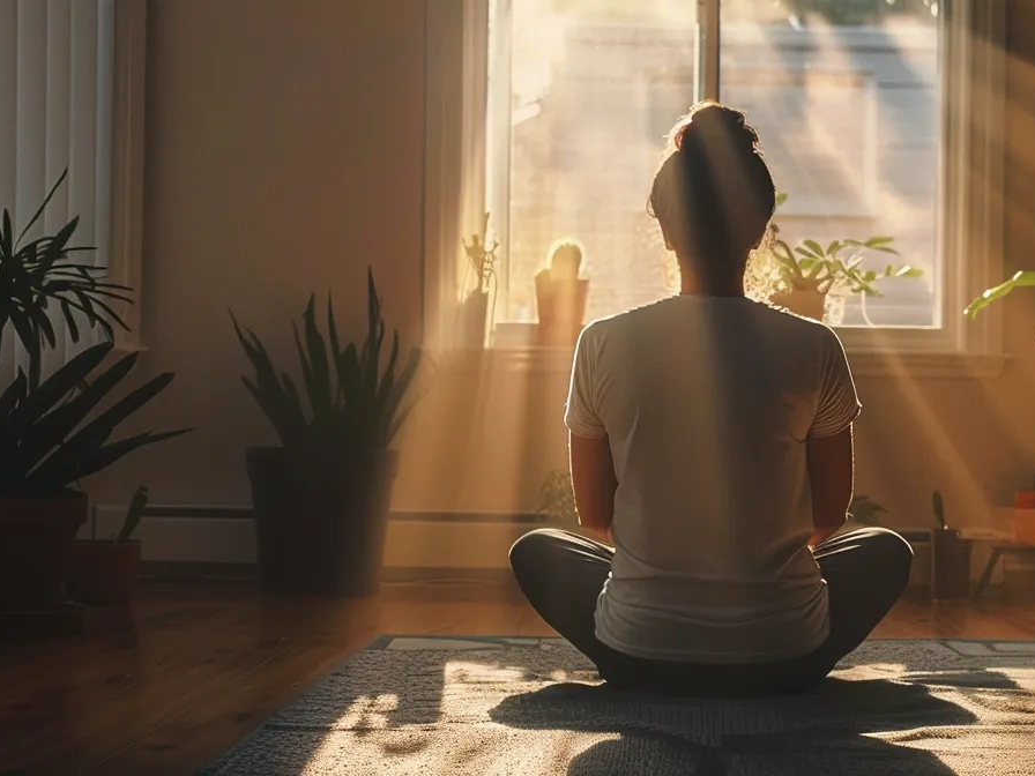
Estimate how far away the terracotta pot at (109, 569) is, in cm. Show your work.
Edges: (70, 572), (137, 572)
Actual size ≈ 15.2 cm
Apparent size = 137 - 70 = 67 px
Focal length ≈ 1680 px
Depth = focal length × actual size / apparent size = 1680 × 15.2 / 67 = 381.1 cm
